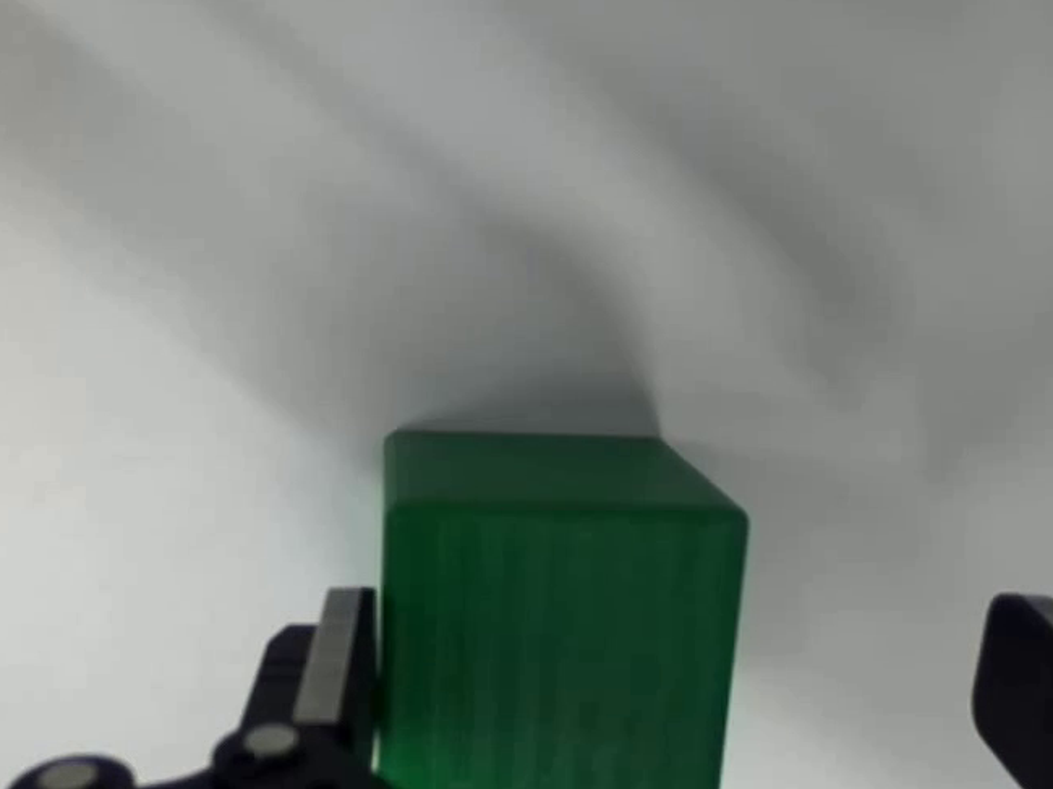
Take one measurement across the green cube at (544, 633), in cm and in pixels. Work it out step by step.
True size ≈ 4.9 cm
Edge pixels: (382, 629), (735, 639)
Size in the image = √((735 - 382)² + (639 - 629)²) = 353 px
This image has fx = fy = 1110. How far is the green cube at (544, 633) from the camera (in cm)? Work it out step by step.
Distance = focal length · true size / size in the image = 1110 · 4.9 / 353 = 15.4 cm
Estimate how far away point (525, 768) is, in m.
0.16
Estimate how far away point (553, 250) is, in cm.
18.9
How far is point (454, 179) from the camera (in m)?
0.18
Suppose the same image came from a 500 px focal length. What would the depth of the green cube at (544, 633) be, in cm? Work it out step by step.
Distance = focal length · true size / size in the image = 500 · 4.9 / 353 = 6.9 cm
